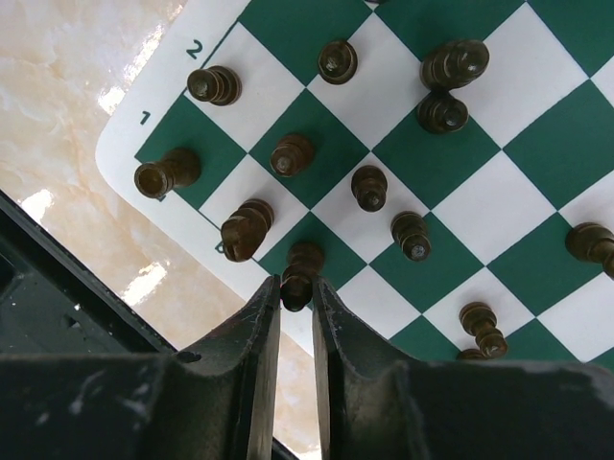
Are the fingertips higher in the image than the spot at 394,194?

no

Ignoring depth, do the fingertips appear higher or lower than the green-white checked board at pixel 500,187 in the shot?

lower

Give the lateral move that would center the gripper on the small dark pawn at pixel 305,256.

right 0.3 cm

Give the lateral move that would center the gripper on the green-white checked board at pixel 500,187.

right 8.5 cm

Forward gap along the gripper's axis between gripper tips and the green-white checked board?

about 3.5 cm

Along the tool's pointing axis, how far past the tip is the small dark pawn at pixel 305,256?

about 1.8 cm

